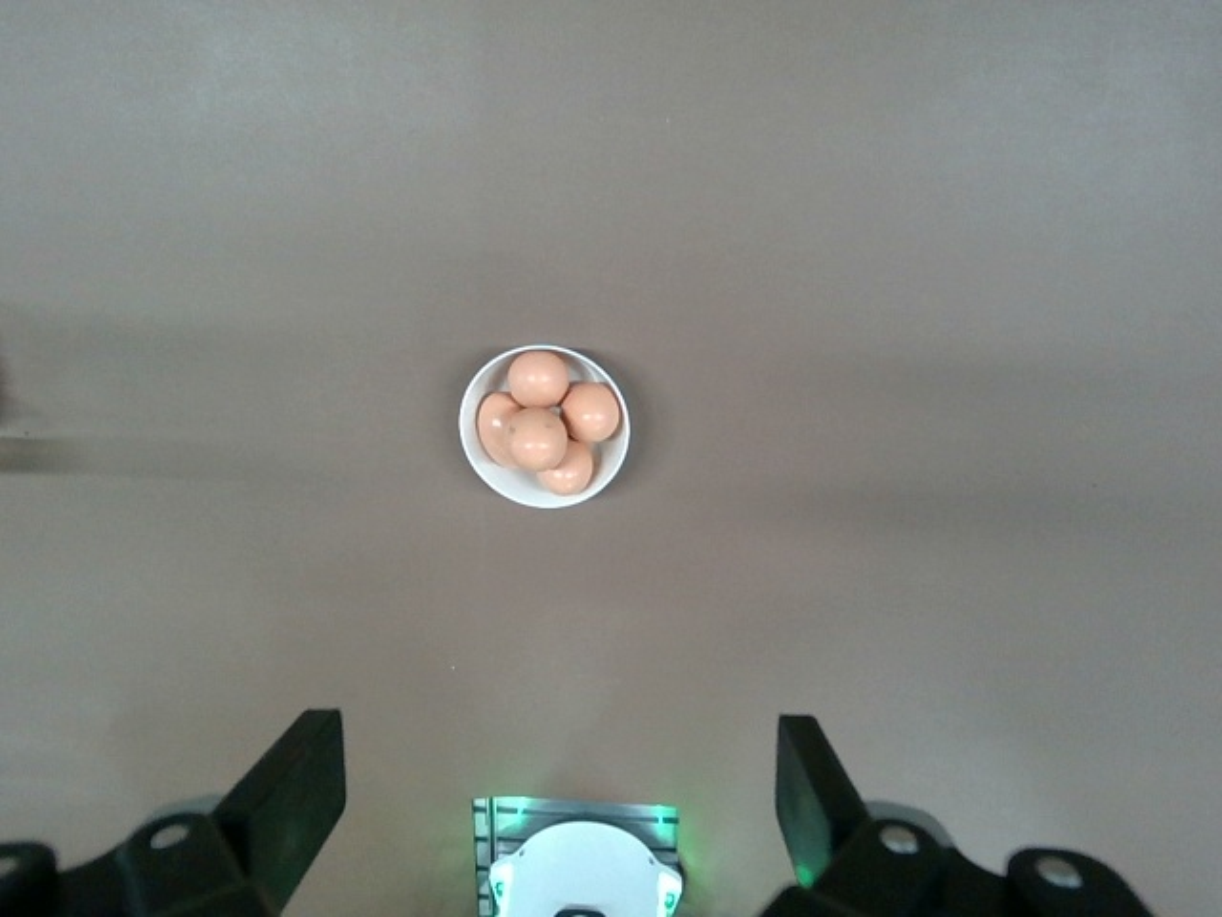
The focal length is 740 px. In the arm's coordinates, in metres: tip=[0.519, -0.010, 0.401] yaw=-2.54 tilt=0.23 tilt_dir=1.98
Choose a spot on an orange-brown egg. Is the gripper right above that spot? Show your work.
Orange-brown egg: at (537, 371)
Going straight down, the gripper lands at: (618, 360)
Error right in the image: about -0.053 m
Error up in the image: about 0.002 m
Image right, in the arm's axes = (cos(yaw), sin(yaw)) = (cos(-2.54), sin(-2.54)) = (-0.824, -0.566)
Image up, in the arm's axes = (-sin(yaw), cos(yaw)) = (0.566, -0.824)
Move = error right * image right + error up * image up = -0.053 * (-0.824, -0.566) + 0.002 * (0.566, -0.824) = (0.045, 0.028) m
Target = tip + move = (0.519, -0.010) + (0.045, 0.028) = (0.564, 0.018) m
Distance to move = sqrt(0.045^2 + 0.028^2) = 0.053 m
Lined up (within 0.02 m)? 0.053 >= 0.02, so no
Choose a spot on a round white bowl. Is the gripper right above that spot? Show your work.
Round white bowl: at (520, 486)
Going straight down, the gripper lands at: (618, 360)
Error right in the image: about -0.072 m
Error up in the image: about -0.087 m
Image right, in the arm's axes = (cos(yaw), sin(yaw)) = (cos(-2.54), sin(-2.54)) = (-0.824, -0.566)
Image up, in the arm's axes = (-sin(yaw), cos(yaw)) = (0.566, -0.824)
Move = error right * image right + error up * image up = -0.072 * (-0.824, -0.566) + (-0.087) * (0.566, -0.824) = (0.010, 0.112) m
Target = tip + move = (0.519, -0.010) + (0.010, 0.112) = (0.529, 0.102) m
Distance to move = sqrt(0.010^2 + 0.112^2) = 0.112 m
Lined up (within 0.02 m)? 0.112 >= 0.02, so no
